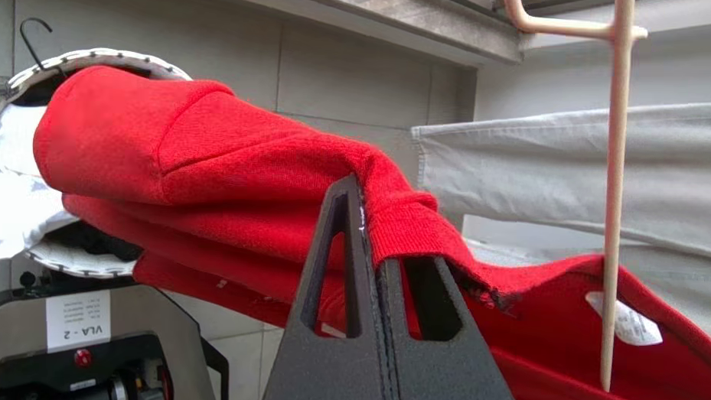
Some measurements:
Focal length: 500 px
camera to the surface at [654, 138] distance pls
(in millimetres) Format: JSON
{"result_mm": 764}

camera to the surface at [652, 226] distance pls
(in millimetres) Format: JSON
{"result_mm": 766}

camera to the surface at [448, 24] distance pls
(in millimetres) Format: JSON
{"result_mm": 1342}

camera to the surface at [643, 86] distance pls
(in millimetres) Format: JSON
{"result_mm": 1354}

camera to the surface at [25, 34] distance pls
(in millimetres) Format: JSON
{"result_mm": 958}

